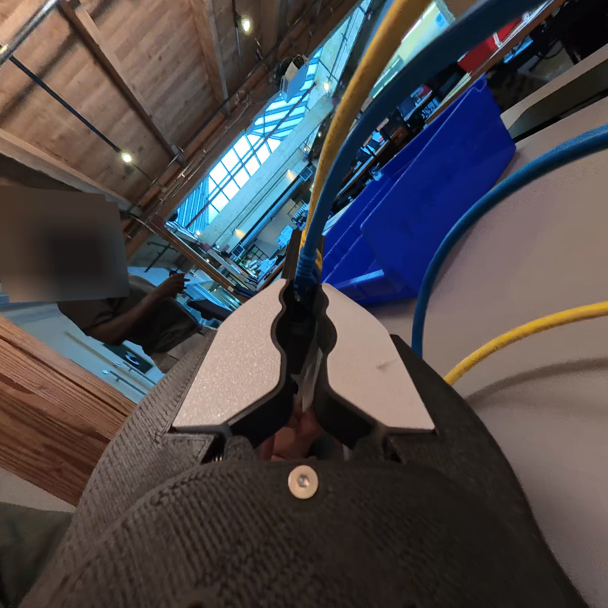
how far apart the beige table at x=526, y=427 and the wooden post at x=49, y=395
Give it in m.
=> It's about 0.852 meters.
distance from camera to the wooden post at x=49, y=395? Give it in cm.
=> Roughly 59.0 centimeters.
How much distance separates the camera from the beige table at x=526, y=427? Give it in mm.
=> Maybe 124 millimeters.
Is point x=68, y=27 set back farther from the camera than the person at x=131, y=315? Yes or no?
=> yes
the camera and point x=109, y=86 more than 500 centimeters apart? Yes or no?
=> no
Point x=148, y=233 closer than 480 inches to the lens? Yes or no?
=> yes
